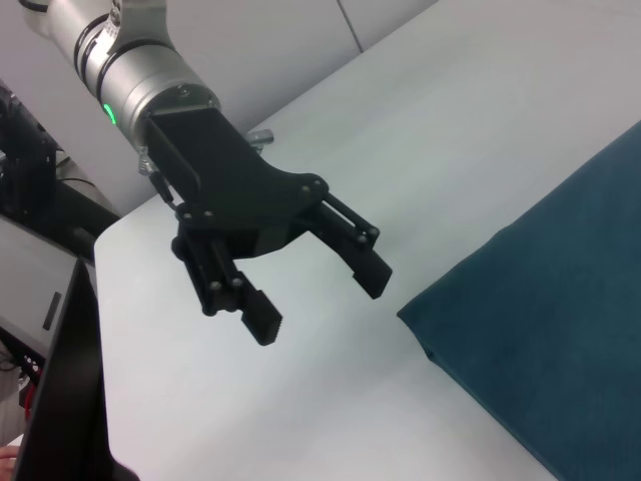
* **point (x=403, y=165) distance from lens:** 564 mm
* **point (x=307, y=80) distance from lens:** 813 mm
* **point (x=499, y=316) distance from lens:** 385 mm
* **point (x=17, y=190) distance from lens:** 1500 mm
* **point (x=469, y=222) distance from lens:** 461 mm
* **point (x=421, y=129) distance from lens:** 595 mm
